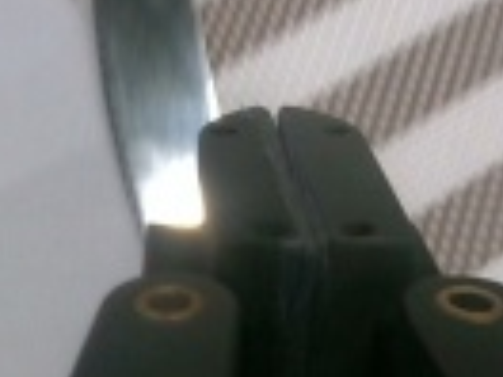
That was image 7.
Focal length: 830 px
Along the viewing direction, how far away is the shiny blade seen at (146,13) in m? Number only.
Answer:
0.124
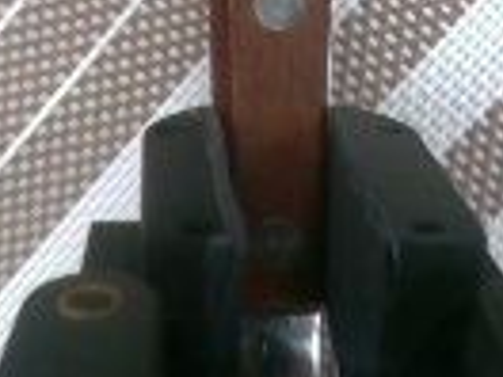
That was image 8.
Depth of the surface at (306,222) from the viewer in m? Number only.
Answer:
0.100
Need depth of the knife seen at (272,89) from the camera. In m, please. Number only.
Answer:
0.097
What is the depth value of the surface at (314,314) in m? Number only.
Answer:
0.100
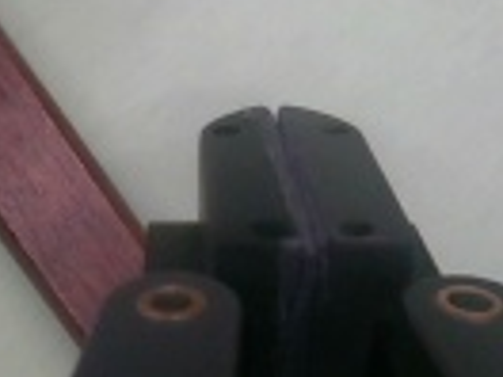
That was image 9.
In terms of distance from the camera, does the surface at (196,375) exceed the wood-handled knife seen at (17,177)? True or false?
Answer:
False.
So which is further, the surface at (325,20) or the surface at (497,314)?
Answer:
surface at (325,20)
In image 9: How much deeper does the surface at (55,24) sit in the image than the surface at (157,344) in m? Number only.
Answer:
0.045
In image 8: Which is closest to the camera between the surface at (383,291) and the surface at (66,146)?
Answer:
surface at (383,291)
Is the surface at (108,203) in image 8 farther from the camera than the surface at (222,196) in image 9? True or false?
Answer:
True.
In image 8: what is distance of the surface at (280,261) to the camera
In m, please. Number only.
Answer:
0.100
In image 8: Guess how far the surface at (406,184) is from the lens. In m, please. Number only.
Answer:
0.087
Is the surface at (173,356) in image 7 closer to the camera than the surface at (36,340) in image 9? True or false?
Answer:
True.
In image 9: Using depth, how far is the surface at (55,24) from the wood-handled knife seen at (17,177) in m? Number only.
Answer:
0.024
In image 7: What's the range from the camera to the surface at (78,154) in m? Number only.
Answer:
0.116
